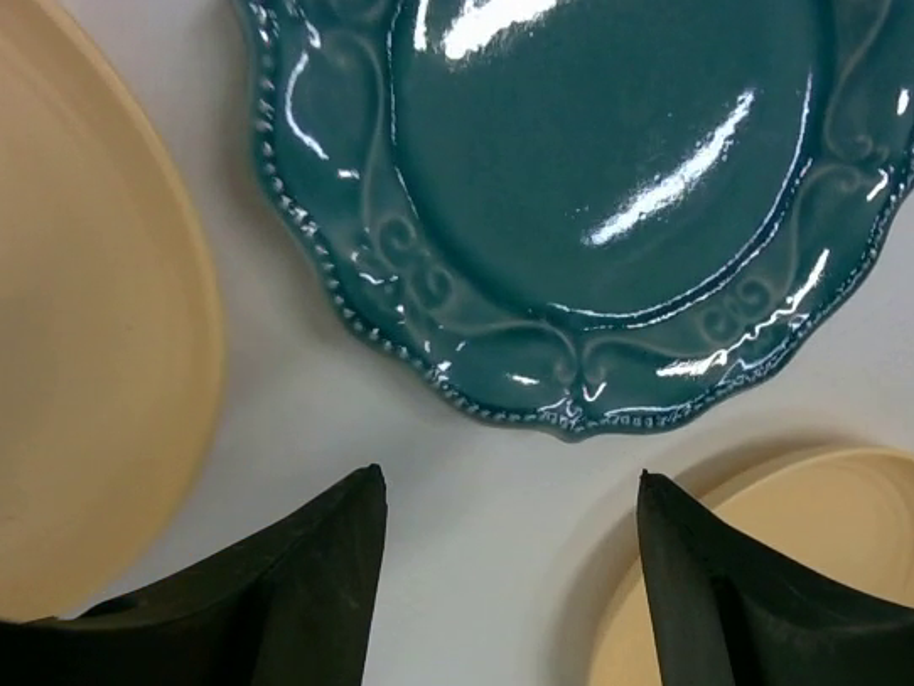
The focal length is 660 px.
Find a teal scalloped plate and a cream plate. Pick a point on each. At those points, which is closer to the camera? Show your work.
Teal scalloped plate: pixel (594, 209), depth ≈ 20.2 cm
Cream plate: pixel (110, 307), depth ≈ 17.0 cm
Compare the depths: 17.0 < 20.2
Closer: cream plate
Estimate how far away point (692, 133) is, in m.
0.20
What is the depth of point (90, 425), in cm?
18.0
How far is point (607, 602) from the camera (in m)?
0.28
